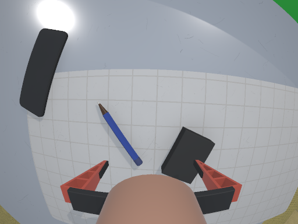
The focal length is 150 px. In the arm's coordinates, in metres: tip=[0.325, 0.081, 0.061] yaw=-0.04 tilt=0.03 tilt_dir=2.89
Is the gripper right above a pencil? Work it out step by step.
Pencil: at (120, 135)
Where the gripper would land: (152, 149)
Gap right in the picture: about -0.043 m
Gap up in the picture: about 0.022 m
Picture right, in the arm's axes = (cos(yaw), sin(yaw)) = (cos(-0.04), sin(-0.04)) = (0.999, -0.040)
Picture up, in the arm's axes = (-sin(yaw), cos(yaw)) = (0.040, 0.999)
Move = gap right * picture right + gap up * picture up = -0.043 * (0.999, -0.040) + 0.022 * (0.040, 0.999) = (-0.042, 0.024) m
Goal = tip + move = (0.325, 0.081) + (-0.042, 0.024) = (0.283, 0.105) m
Distance to move = sqrt((-0.042)^2 + 0.024^2) = 0.048 m
Lined up (within 0.02 m)? 0.048 >= 0.02, so no
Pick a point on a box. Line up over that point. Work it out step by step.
Box: at (185, 155)
Where the gripper would land: (152, 149)
Gap right in the picture: about 0.044 m
Gap up in the picture: about -0.001 m
Picture right, in the arm's axes = (cos(yaw), sin(yaw)) = (cos(-0.04), sin(-0.04)) = (0.999, -0.040)
Picture up, in the arm's axes = (-sin(yaw), cos(yaw)) = (0.040, 0.999)
Move = gap right * picture right + gap up * picture up = 0.044 * (0.999, -0.040) + (-0.001) * (0.040, 0.999) = (0.044, -0.003) m
Goal = tip + move = (0.325, 0.081) + (0.044, -0.003) = (0.369, 0.078) m
Distance to move = sqrt(0.044^2 + (-0.003)^2) = 0.044 m
Lined up before the move (within 0.02 m)? 0.044 >= 0.02, so no
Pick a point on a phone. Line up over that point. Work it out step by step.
Phone: at (42, 70)
Where the gripper would land: (152, 149)
Gap right in the picture: about -0.178 m
Gap up in the picture: about 0.122 m
Picture right, in the arm's axes = (cos(yaw), sin(yaw)) = (cos(-0.04), sin(-0.04)) = (0.999, -0.040)
Picture up, in the arm's axes = (-sin(yaw), cos(yaw)) = (0.040, 0.999)
Move = gap right * picture right + gap up * picture up = -0.178 * (0.999, -0.040) + 0.122 * (0.040, 0.999) = (-0.173, 0.129) m
Goal = tip + move = (0.325, 0.081) + (-0.173, 0.129) = (0.152, 0.210) m
Distance to move = sqrt((-0.173)^2 + 0.129^2) = 0.216 m
Lined up before the move (within 0.02 m)? 0.216 >= 0.02, so no
